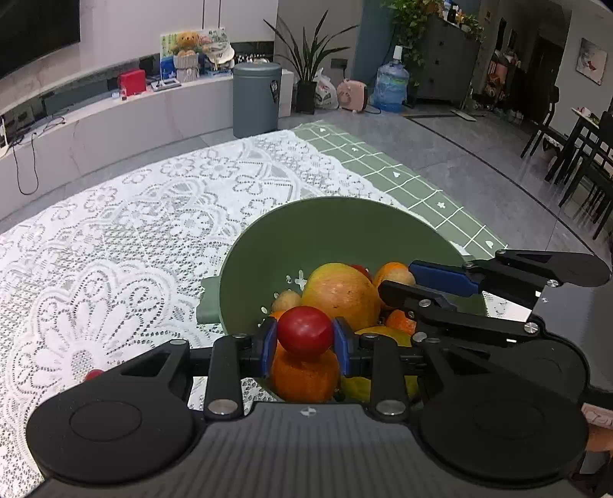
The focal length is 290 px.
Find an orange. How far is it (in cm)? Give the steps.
Location: (337, 289)
Opposite edges: (309, 277), (380, 311)
Size in the image = √((380 - 309)² + (311 - 277)²) = 79 px
True size ≈ 6.3 cm
Depth = focal length · true size / size in the image = 290 · 6.3 / 79 = 23.1 cm
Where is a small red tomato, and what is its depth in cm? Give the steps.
Location: (305, 332)
Opposite edges: (285, 311), (325, 351)
Size in the image = √((325 - 285)² + (351 - 311)²) = 57 px
True size ≈ 2.9 cm
Depth = focal length · true size / size in the image = 290 · 2.9 / 57 = 14.8 cm
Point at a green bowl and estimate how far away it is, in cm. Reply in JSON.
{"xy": [301, 236], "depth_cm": 25.6}
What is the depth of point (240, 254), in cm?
20.5
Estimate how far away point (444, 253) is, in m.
0.232
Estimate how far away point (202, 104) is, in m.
1.283
